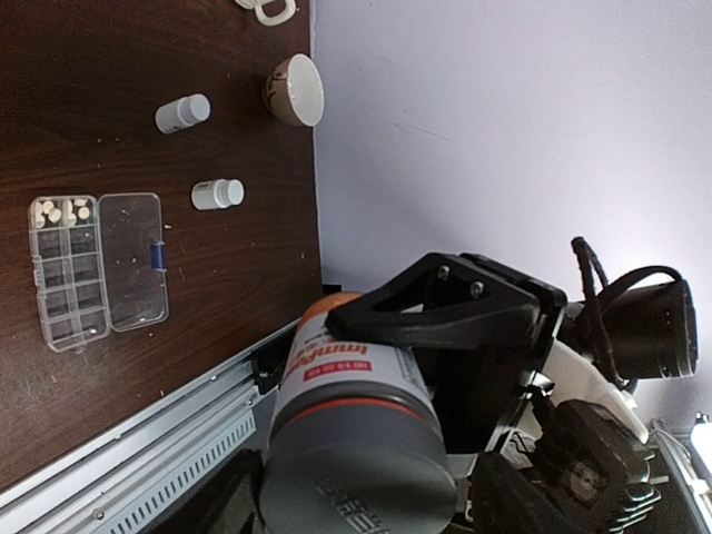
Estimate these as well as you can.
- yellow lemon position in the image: No yellow lemon in view
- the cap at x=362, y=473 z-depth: 7.6 cm
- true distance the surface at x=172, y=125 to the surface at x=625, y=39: 78.3 cm
